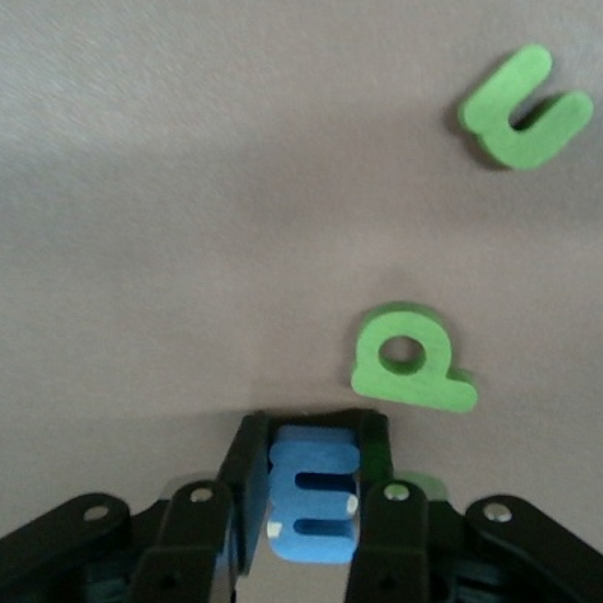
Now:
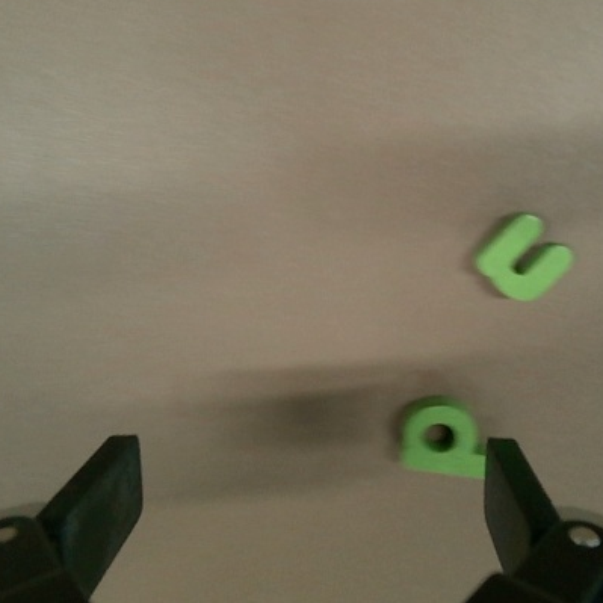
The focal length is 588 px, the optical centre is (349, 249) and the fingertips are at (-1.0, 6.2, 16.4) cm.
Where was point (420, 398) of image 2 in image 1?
[381, 303]
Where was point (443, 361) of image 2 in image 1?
[411, 253]
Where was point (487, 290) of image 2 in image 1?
[473, 153]
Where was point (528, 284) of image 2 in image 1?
[528, 146]
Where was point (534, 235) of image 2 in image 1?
[540, 74]
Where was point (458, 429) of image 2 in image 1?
[427, 344]
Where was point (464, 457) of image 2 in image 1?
[434, 382]
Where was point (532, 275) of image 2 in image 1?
[535, 133]
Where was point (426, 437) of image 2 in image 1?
[387, 354]
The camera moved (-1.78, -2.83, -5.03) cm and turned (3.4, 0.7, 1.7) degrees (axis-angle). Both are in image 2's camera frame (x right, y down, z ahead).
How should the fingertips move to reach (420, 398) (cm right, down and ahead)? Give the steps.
Same point in image 1: (381, 303)
Lens distortion: small
Corrected for the turn = (381, 303) rotated by (-3.4, -0.7, -1.7) degrees = (376, 337)
Parallax in y = 337 − 398 = -61 px
Pixels from centre = 337 − 249 = 88 px
Depth = (focal length × move down − pixels from centre × move ahead) ÷ parallax = (588 × (-2.83) − 88 × (-5.03)) ÷ (-61) = (-1664.04 − (-442.64)) ÷ (-61) = -1221.4 ÷ (-61) = 20.0 cm
Right of the camera = (x − centre x) × depth ÷ focal length = (420 − 349) × 20.0 ÷ 588 = 2.4 cm
Down from the camera = (y − centre y) × depth ÷ focal length = (398 − 249) × 20.0 ÷ 588 = 5.1 cm
From the fingertips = (right, down, depth) − fingertips = (2.4, 5.1, 20.0) − (-1.0, 6.2, 16.4) = (3.4, -1.1, 3.6) cm
If I closed now, would that point be between the fingertips? no
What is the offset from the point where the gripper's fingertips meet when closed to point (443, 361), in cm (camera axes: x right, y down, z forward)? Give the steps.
Same point in image 1: (411, 253)
Lens distortion: small
Corrected for the turn = (411, 253) rotated by (-3.4, -0.7, -1.7) degrees = (404, 286)
Parallax in y = 286 − 361 = -75 px
Pixels from centre = 286 − 249 = 37 px
Depth = (focal length × move down − pixels from centre × move ahead) ÷ parallax = (588 × (-2.83) − 37 × (-5.03)) ÷ (-75) = (-1664.04 − (-186.11)) ÷ (-75) = -1477.93 ÷ (-75) = 19.7 cm
Right of the camera = (x − centre x) × depth ÷ focal length = (443 − 349) × 19.7 ÷ 588 = 3.1 cm
Down from the camera = (y − centre y) × depth ÷ focal length = (361 − 249) × 19.7 ÷ 588 = 3.8 cm
From the fingertips = (right, down, depth) − fingertips = (3.1, 3.8, 19.7) − (-1.0, 6.2, 16.4) = (4.1, -2.4, 3.3) cm
If I closed now, would that point be between the fingertips? no
